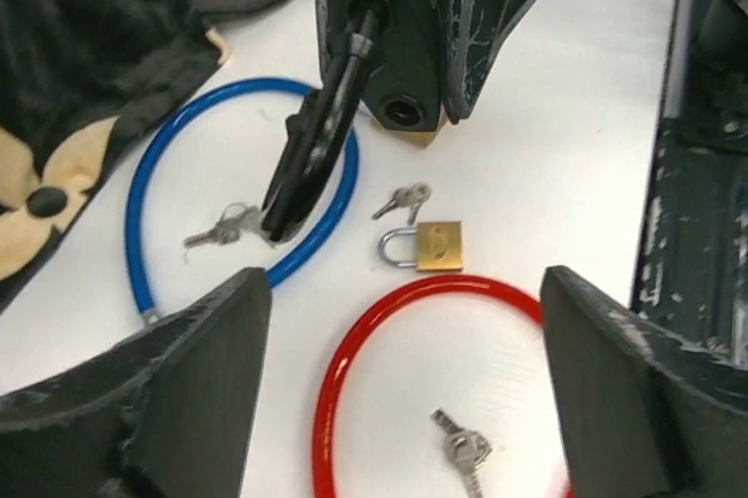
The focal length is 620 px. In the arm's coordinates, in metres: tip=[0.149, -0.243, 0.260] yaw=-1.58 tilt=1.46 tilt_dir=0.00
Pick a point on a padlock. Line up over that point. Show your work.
Padlock: pixel (436, 234)
Spot straight below the gripper: (446, 465)
Gap right in the image ≈ -0.001 m
Gap up in the image ≈ 0.148 m
Image right, in the arm's axes = (cos(yaw), sin(yaw)) = (cos(-1.58), sin(-1.58)) = (-0.009, -1.000)
Image up, in the arm's axes = (-sin(yaw), cos(yaw)) = (1.000, -0.009)
Move = gap right × image right + gap up × image up = -0.001 × (-0.009, -1.000) + 0.148 × (1.000, -0.009) = (0.148, 0.000) m
Goal = tip + move = (0.149, -0.243) + (0.148, 0.000) = (0.297, -0.243) m
Length of the move = √(0.148² + 0.000²) = 0.148 m
Lined up already (within 0.02 m)? 0.148 ≥ 0.02, so no
